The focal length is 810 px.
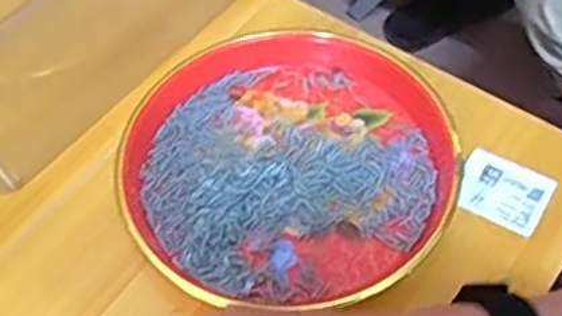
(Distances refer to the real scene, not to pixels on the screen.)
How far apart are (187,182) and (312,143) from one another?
89 millimetres

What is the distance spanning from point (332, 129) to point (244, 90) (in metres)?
0.073

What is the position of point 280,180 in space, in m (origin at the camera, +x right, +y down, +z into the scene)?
(0.000, 0.015, 0.537)

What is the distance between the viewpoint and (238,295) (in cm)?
48.7

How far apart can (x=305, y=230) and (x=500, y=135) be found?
0.509ft

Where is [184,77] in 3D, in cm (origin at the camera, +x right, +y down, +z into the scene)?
(-6.9, -5.8, 58.6)

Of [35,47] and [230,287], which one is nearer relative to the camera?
[230,287]

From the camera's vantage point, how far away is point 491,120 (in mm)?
568

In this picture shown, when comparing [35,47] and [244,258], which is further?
[35,47]

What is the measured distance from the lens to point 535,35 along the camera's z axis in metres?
0.788

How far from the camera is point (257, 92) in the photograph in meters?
0.590

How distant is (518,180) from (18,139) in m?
0.347

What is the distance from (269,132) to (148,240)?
4.51 inches

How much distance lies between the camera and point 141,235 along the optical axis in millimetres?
511

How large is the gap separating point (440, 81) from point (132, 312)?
0.267 meters

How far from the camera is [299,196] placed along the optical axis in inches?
20.91

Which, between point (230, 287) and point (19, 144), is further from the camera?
point (19, 144)

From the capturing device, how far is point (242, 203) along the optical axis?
0.529 meters

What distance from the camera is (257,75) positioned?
0.596m

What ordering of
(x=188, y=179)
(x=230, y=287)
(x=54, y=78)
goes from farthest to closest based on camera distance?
(x=54, y=78)
(x=188, y=179)
(x=230, y=287)

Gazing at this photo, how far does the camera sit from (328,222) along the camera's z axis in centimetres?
52.5

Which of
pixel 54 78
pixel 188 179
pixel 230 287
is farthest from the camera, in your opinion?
pixel 54 78

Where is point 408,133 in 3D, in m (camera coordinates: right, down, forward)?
(0.088, -0.017, 0.563)
